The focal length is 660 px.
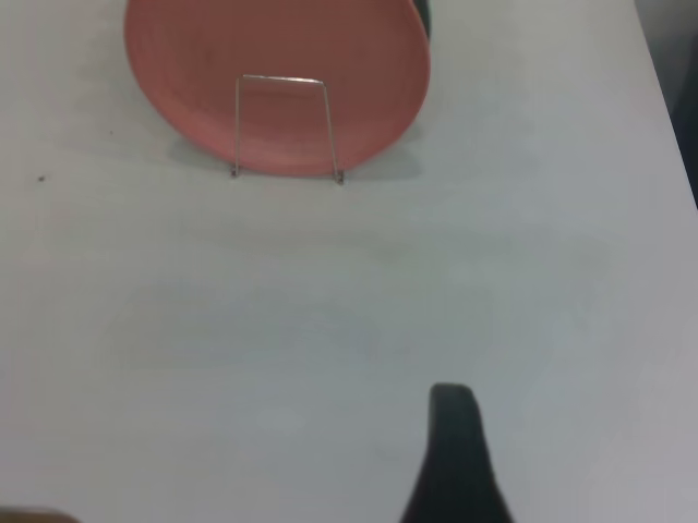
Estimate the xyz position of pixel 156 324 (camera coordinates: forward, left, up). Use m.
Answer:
(0.460, 0.129, -0.040)

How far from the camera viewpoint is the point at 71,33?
604mm

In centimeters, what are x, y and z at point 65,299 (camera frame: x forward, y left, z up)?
(46.7, 19.3, -2.2)

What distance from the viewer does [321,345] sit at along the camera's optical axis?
0.456 m

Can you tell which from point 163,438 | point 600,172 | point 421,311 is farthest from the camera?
point 600,172

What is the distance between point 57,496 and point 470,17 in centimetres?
52.9

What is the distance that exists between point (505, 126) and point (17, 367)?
0.417 m

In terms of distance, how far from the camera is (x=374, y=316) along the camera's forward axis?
0.469 m

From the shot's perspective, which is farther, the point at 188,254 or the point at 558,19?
the point at 558,19

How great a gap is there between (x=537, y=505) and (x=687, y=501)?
0.310 feet

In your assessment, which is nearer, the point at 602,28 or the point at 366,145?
the point at 366,145

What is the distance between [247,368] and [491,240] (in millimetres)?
208

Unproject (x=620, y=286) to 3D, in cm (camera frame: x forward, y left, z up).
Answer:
(49.0, -20.3, -1.4)

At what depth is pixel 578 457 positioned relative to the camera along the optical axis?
16.71 inches

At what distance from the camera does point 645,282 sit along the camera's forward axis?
493mm

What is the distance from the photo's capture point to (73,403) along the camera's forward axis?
0.429 metres

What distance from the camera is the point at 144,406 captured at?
0.429 m

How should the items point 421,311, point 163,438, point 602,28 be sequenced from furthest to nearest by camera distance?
1. point 602,28
2. point 421,311
3. point 163,438

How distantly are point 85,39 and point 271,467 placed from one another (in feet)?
1.384

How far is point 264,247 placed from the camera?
49.5cm

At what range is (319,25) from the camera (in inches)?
18.94

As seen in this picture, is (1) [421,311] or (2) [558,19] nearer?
(1) [421,311]

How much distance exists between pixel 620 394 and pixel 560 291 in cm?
8.3
